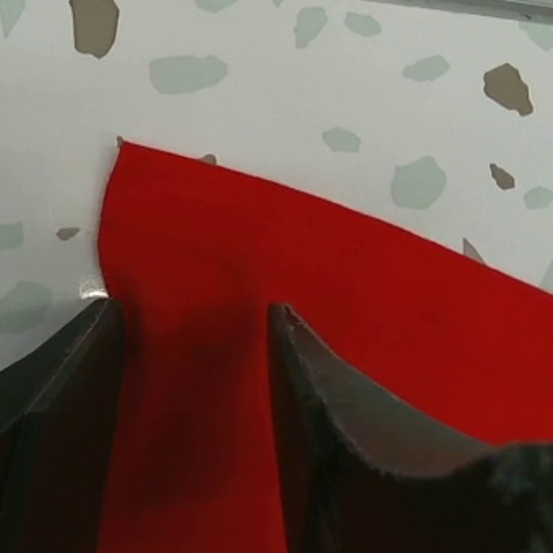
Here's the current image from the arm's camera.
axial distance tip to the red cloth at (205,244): 1.8 centimetres
